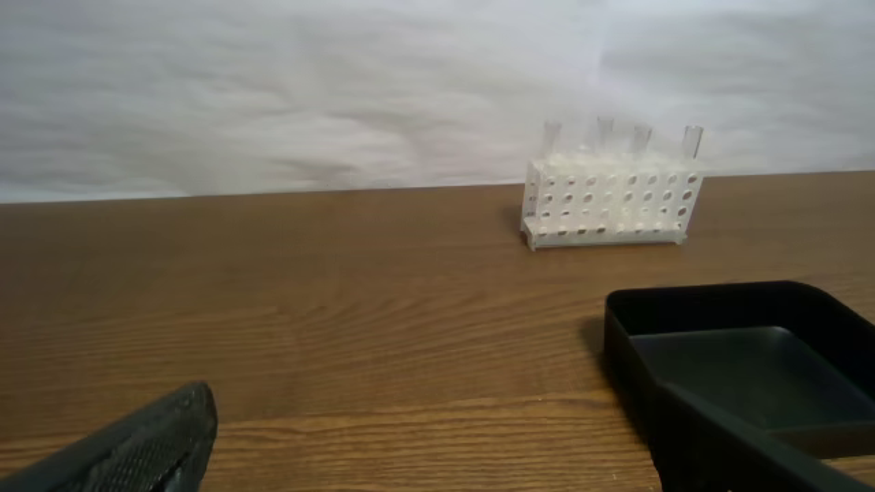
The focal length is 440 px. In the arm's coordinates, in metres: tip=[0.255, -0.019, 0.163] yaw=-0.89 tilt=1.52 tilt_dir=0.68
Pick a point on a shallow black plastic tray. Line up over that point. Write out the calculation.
Shallow black plastic tray: pixel (740, 357)
Where the gripper would land: below the image
Error right in the image ≈ 0.234 m
Error up in the image ≈ 0.206 m
Image right, in the arm's axes = (cos(yaw), sin(yaw)) = (cos(-0.89), sin(-0.89)) = (0.629, -0.777)
Image up, in the arm's axes = (-sin(yaw), cos(yaw)) = (0.777, 0.629)
Move = error right × image right + error up × image up = 0.234 × (0.629, -0.777) + 0.206 × (0.777, 0.629) = (0.307, -0.052) m
Target = tip + move = (0.255, -0.019) + (0.307, -0.052) = (0.562, -0.071) m
Length of the move = √(0.307² + (-0.052)²) = 0.311 m
Lined up before moving (within 0.02 m)? 0.311 ≥ 0.02, so no
